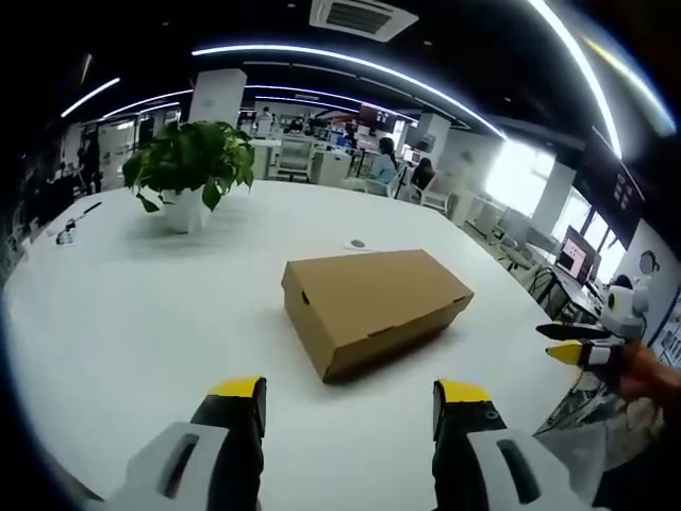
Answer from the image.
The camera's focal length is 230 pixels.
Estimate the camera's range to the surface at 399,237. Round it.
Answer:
About 73 cm from the camera.
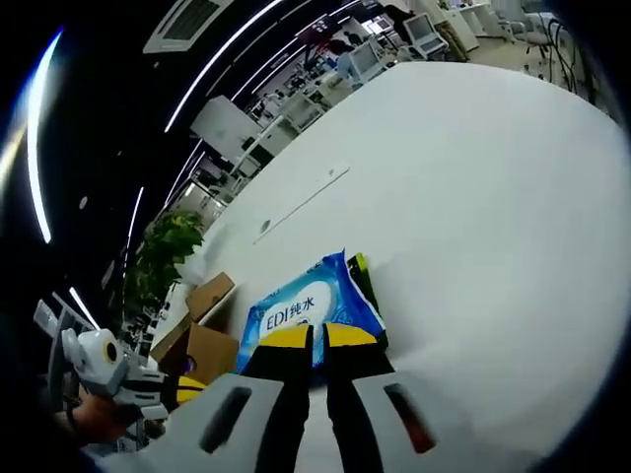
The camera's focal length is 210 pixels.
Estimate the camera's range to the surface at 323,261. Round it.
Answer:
About 22 cm from the camera.
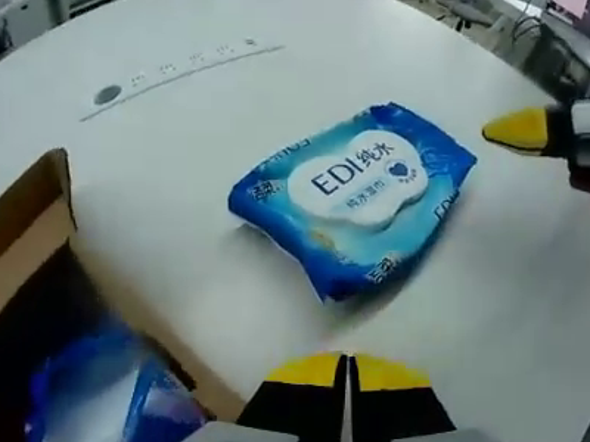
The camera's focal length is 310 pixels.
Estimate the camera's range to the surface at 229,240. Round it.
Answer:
About 22 cm from the camera.
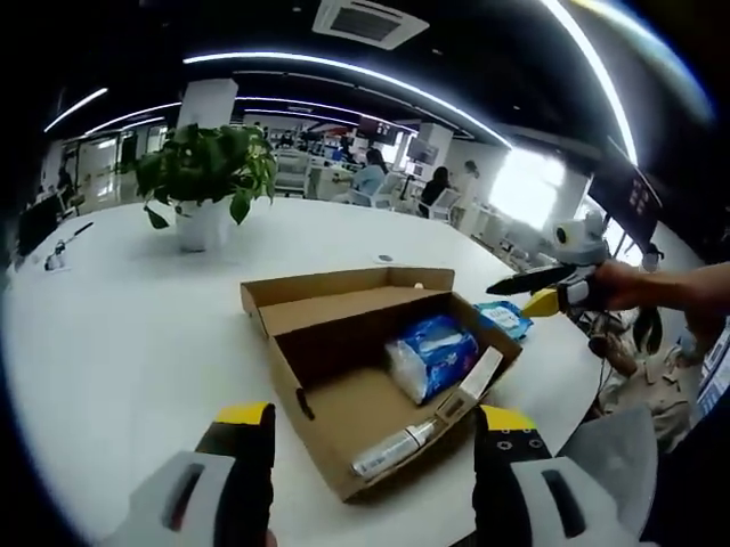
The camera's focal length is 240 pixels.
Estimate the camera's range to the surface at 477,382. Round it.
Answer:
About 26 cm from the camera.
